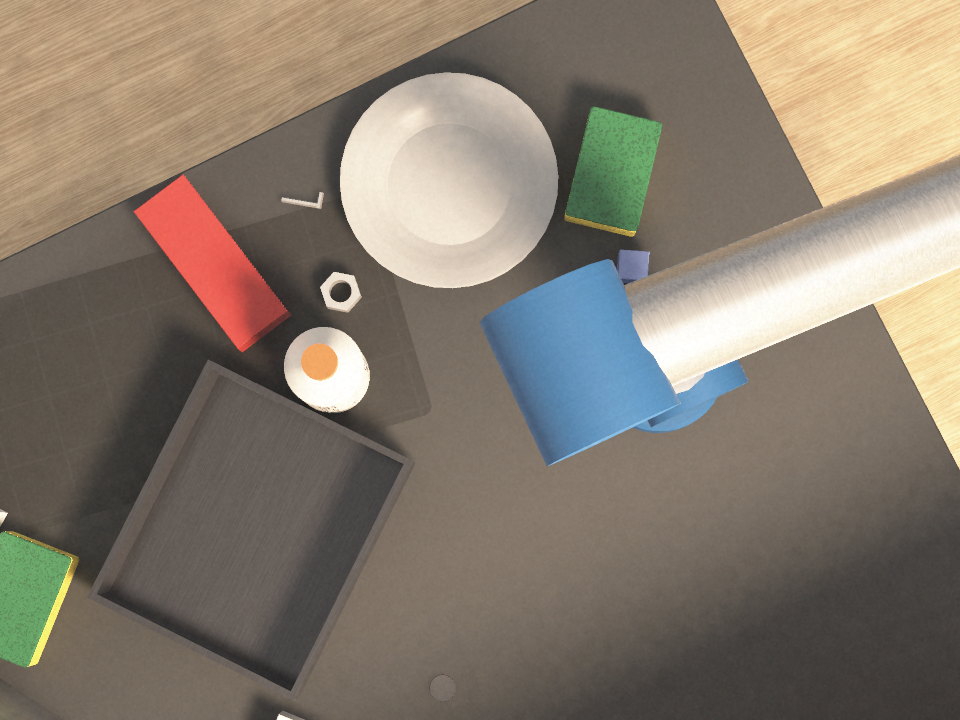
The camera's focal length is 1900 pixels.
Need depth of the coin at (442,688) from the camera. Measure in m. 1.69 metres
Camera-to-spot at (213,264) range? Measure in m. 1.69 metres
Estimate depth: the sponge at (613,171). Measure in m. 1.70 metres
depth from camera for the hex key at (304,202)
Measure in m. 1.73 metres
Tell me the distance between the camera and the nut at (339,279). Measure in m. 1.71 metres
